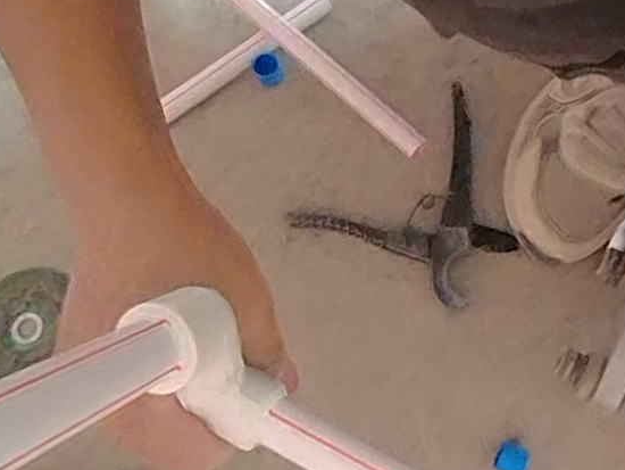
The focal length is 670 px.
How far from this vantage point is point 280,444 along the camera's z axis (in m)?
0.281

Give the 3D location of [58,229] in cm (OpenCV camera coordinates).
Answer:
(-20.5, -0.6, 60.2)

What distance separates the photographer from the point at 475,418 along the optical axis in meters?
0.510

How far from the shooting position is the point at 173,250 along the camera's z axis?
270 millimetres

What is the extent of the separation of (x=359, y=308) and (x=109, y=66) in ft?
1.060

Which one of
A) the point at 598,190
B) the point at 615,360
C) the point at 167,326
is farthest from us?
the point at 598,190

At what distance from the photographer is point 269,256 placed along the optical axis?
0.569m

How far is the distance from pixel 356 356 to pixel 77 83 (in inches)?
13.11

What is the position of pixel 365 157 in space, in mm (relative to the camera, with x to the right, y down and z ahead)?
(49, -68, 578)

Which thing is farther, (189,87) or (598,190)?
(189,87)

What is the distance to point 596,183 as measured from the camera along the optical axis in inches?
18.81

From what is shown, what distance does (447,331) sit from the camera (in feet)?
1.753

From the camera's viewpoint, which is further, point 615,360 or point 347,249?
point 347,249

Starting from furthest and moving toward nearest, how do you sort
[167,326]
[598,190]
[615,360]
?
[598,190] > [615,360] > [167,326]

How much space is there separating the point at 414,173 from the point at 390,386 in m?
0.176

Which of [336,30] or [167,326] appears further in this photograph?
[336,30]

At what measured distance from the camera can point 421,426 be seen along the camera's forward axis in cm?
51.5

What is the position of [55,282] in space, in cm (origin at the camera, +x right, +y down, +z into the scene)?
(-20.2, 3.7, 58.8)

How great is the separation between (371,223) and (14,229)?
0.294 m

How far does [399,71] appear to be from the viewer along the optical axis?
59.0 cm

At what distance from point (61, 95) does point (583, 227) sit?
368mm

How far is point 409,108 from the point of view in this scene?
576 millimetres

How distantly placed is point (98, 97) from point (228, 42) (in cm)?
36.4
